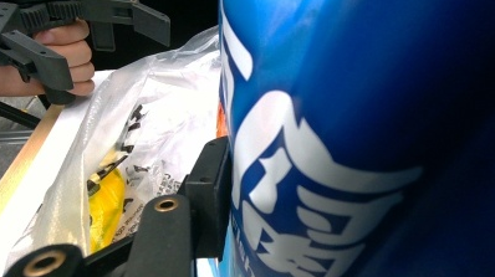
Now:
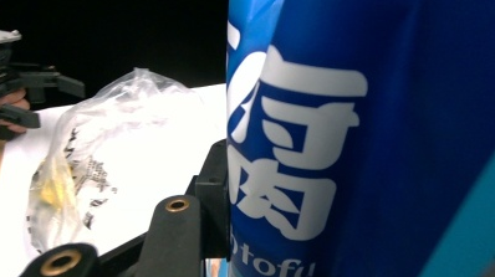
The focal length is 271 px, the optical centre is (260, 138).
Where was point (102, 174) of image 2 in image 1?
hidden
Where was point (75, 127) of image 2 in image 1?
[141, 104]
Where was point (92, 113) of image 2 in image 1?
[174, 80]
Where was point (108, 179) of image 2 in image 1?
hidden
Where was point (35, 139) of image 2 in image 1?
[97, 112]
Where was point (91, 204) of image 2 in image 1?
hidden
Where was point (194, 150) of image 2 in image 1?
hidden
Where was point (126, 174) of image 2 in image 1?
hidden
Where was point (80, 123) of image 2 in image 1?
[150, 98]
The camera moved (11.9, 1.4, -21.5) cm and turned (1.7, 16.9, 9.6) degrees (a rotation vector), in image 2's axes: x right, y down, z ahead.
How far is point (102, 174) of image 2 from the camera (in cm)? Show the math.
Same point in image 1: hidden, so can't triangulate
Depth by eye ≈ 37.6 cm
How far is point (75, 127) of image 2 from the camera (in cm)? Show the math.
Same point in image 1: (141, 104)
Lens distortion: small
With the camera's turn undone = (141, 104) rotated by (-1.7, -16.9, -9.6) degrees = (24, 138)
Parallax in x = 24 − 75 = -51 px
Pixels from centre = 24 − 260 = -236 px
Depth = (focal length × move right − pixels from centre × move ahead) / parallax = (271 × 11.9 − (-236) × (-21.5)) / (-51) = (3224.9 − 5074) / (-51) = -1849.1 / (-51) = 36.3 cm
